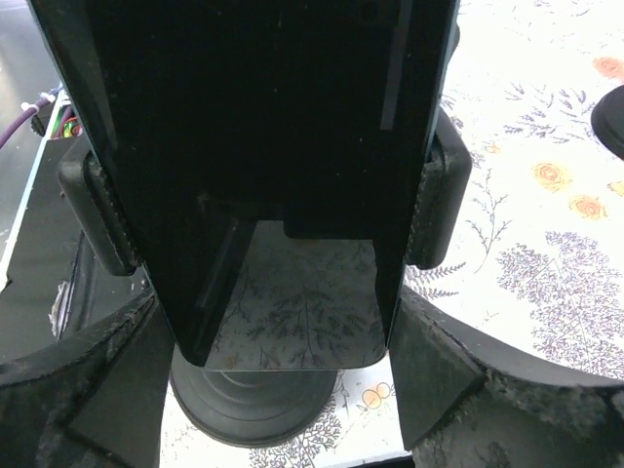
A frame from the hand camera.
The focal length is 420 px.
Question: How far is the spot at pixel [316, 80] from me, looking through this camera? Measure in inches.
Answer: Around 2.9 inches

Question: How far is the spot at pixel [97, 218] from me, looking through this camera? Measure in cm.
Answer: Around 9.4 centimeters

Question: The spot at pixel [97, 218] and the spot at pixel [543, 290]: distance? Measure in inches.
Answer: Around 12.5 inches

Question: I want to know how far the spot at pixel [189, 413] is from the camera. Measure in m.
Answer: Around 0.262 meters

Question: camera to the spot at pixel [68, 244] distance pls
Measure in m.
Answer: Around 0.346 meters

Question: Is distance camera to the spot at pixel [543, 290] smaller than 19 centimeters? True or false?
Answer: False

